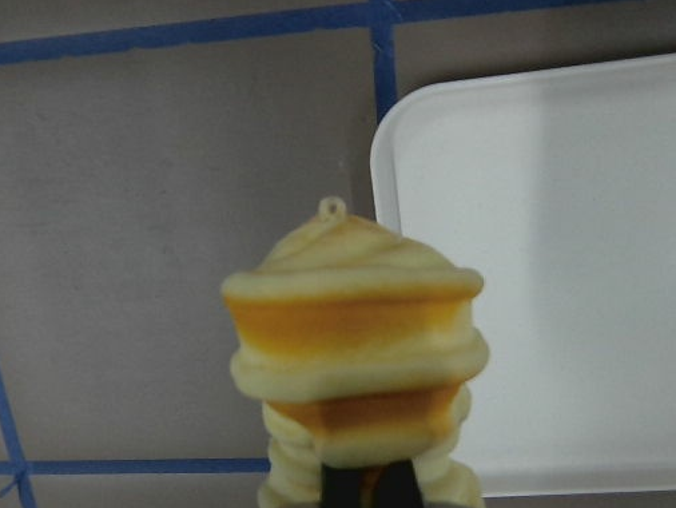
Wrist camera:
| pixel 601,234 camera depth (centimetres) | 30.1 |
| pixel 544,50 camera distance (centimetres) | 27.8 |
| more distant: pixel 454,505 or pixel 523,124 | pixel 523,124 |
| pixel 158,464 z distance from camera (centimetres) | 37.1 |
